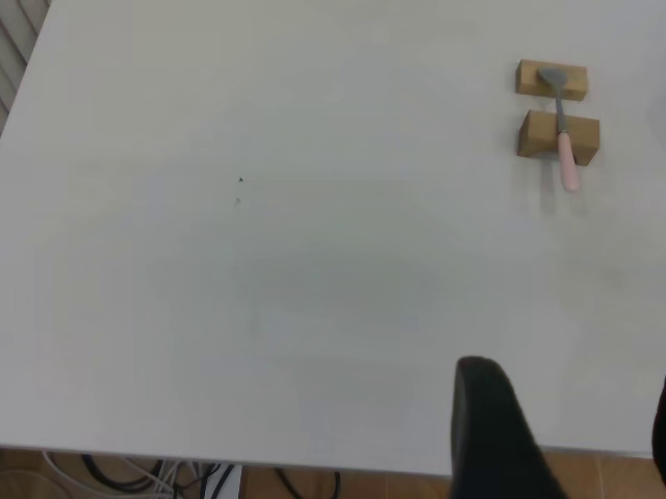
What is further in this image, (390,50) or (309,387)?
(390,50)

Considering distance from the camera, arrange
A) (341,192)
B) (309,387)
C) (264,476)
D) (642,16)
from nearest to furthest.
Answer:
(309,387)
(341,192)
(642,16)
(264,476)

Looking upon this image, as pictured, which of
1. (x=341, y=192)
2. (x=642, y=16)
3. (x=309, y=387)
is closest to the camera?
(x=309, y=387)

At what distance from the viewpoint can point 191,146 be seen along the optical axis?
0.583 m

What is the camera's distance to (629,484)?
1.367 meters

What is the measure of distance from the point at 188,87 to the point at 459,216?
0.285m

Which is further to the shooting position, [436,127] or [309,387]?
[436,127]

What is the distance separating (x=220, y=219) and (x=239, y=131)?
95 mm

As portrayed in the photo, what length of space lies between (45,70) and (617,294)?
1.838ft

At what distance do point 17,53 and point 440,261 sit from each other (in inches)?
18.25

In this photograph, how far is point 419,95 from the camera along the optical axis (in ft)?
2.012

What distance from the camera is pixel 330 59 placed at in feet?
2.074

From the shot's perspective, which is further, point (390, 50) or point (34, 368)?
point (390, 50)

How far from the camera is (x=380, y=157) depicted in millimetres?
580

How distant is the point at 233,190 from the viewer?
56.2 cm

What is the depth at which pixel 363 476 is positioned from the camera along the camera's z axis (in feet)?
4.432

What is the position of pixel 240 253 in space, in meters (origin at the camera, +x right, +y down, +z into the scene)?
(-0.083, -0.003, 0.534)

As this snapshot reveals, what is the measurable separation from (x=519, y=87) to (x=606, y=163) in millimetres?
109

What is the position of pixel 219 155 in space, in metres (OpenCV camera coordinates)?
(-0.110, -0.092, 0.578)

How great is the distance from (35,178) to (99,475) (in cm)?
97.3

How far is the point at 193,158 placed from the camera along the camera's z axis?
0.577 meters

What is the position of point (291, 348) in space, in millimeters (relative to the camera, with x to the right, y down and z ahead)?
(-38, 72, 497)

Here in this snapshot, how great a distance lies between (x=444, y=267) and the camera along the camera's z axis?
53.0 cm
